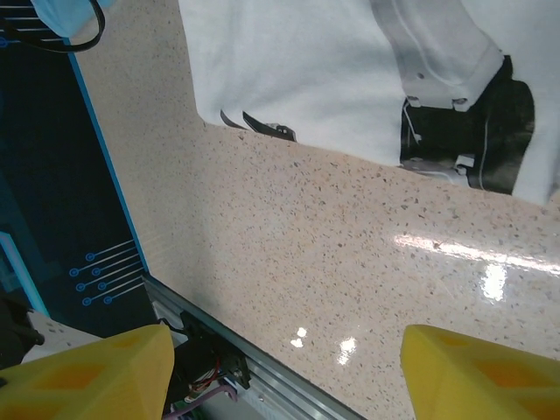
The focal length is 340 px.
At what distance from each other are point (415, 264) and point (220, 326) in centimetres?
38.8

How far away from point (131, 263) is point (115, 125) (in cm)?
34.9

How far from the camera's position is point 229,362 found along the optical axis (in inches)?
21.08

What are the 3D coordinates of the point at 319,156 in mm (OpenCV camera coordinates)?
(29, -43, 256)

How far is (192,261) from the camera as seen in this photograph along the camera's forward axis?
1.734 feet

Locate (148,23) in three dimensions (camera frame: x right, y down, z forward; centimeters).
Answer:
(-14.7, -21.0, 37.4)

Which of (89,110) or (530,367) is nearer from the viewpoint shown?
(530,367)

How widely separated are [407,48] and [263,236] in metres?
0.222

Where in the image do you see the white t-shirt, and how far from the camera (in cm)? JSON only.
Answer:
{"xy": [307, 71], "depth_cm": 22.6}

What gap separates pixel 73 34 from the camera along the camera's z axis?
546 mm

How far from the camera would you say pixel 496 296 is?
0.194 metres

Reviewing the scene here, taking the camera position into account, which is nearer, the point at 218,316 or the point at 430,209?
the point at 430,209

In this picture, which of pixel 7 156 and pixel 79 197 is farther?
pixel 79 197

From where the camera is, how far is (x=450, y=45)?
0.545 feet

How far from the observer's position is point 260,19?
23.4 centimetres

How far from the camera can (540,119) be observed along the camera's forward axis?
147mm

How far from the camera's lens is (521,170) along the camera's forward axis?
154 millimetres

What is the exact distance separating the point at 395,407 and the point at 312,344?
0.096 meters
